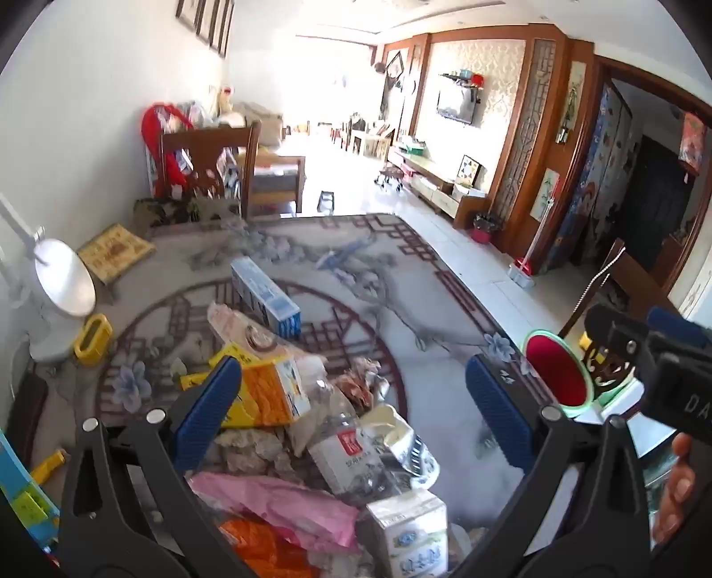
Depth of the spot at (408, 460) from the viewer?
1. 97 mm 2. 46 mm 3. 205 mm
3. 205 mm
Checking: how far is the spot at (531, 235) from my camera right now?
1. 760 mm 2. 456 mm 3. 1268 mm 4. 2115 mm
4. 2115 mm
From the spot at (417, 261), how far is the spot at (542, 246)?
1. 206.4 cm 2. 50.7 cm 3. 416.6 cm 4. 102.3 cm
1. 206.4 cm
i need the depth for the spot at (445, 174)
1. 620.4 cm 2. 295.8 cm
2. 295.8 cm
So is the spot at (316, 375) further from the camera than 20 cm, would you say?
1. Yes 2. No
1. Yes
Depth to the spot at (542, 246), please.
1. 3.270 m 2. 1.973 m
2. 1.973 m
